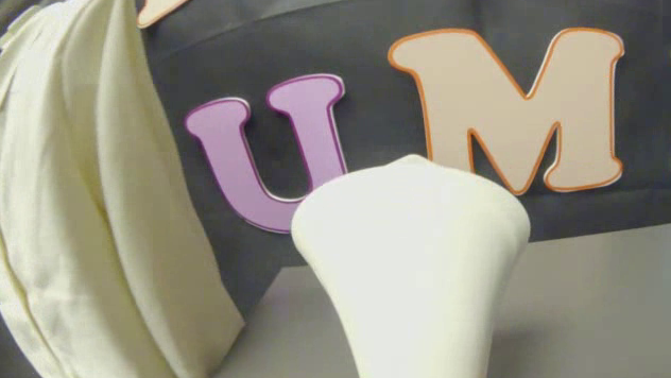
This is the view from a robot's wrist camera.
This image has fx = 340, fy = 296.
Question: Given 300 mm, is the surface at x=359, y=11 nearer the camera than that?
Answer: No.

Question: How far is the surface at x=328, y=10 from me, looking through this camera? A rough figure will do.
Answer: Seen from the camera, the surface at x=328, y=10 lies at a depth of 437 mm.

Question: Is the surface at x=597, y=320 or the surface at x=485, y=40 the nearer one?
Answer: Comparing the surface at x=597, y=320 and the surface at x=485, y=40, the smaller distance from the camera belongs to the surface at x=597, y=320.

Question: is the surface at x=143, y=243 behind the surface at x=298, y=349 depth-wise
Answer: No.

